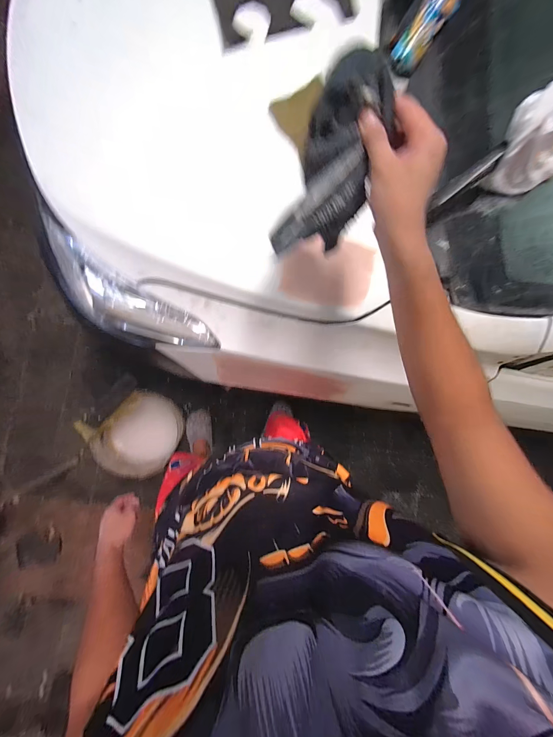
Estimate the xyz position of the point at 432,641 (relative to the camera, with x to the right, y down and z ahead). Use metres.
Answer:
(0.091, 0.159, 0.158)

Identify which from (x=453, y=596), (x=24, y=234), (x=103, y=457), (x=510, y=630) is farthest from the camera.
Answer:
(x=24, y=234)

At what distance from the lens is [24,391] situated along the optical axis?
131.2 centimetres

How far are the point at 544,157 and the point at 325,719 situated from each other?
70.8 cm

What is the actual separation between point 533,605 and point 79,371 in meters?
1.652

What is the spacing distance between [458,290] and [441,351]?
26.4cm

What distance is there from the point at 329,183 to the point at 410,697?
0.408 m

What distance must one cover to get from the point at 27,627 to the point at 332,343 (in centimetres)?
184.8

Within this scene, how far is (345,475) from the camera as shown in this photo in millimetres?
481

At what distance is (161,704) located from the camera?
0.577ft

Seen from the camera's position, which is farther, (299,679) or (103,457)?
(103,457)

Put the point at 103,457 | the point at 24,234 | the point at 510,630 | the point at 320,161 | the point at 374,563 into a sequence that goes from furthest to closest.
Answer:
the point at 24,234
the point at 103,457
the point at 320,161
the point at 374,563
the point at 510,630

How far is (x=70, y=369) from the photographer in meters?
1.338

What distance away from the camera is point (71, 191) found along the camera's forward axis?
22.73 inches

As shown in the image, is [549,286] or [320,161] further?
[549,286]

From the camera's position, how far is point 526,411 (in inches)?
40.53

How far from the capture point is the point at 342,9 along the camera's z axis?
51.4 cm

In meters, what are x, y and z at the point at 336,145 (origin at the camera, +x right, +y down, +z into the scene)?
(0.064, -0.234, 0.287)

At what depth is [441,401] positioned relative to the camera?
1.069 feet

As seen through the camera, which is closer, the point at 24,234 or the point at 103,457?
the point at 103,457

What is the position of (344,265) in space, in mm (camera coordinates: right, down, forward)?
(119, -179, 474)

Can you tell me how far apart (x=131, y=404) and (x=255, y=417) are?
56.8cm

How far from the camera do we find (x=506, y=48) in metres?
0.493
